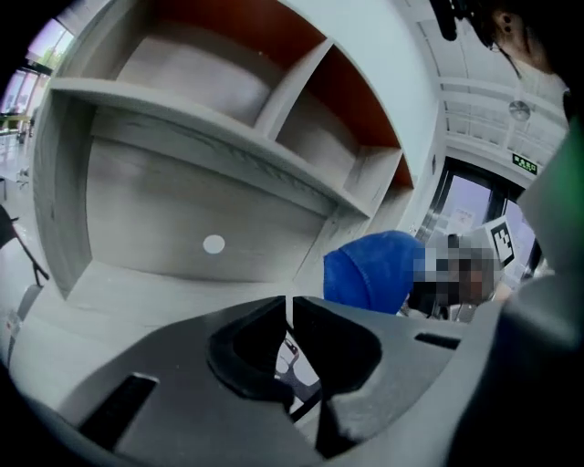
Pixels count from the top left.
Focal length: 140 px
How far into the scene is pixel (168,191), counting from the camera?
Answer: 20.5 cm
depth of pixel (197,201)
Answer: 24.3 cm
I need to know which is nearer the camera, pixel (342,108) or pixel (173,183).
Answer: pixel (173,183)
